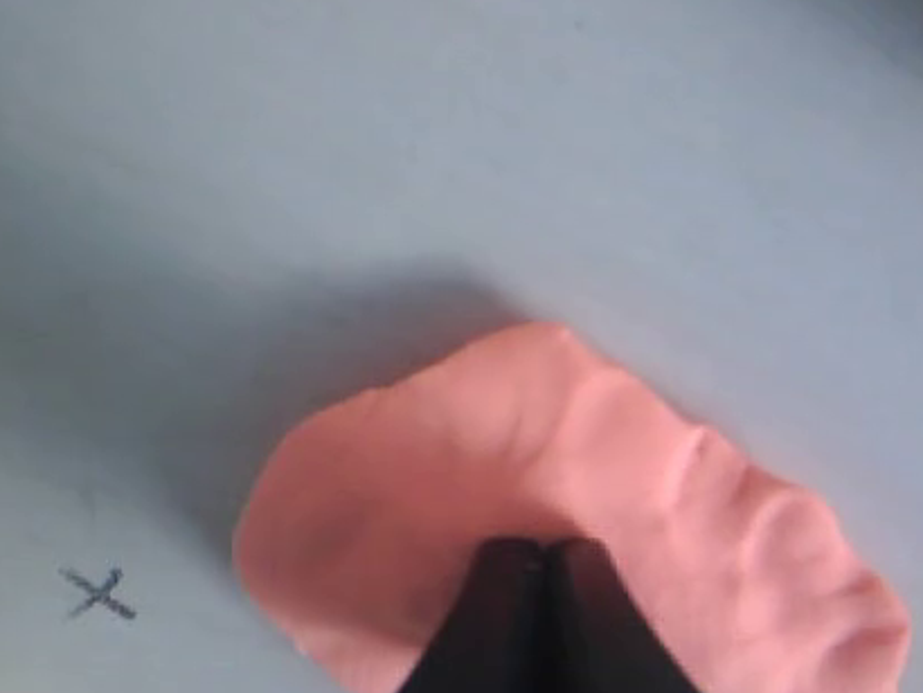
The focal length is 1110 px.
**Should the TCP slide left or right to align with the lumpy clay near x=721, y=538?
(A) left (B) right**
(B) right

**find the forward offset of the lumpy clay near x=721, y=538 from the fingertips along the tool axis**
11 millimetres.

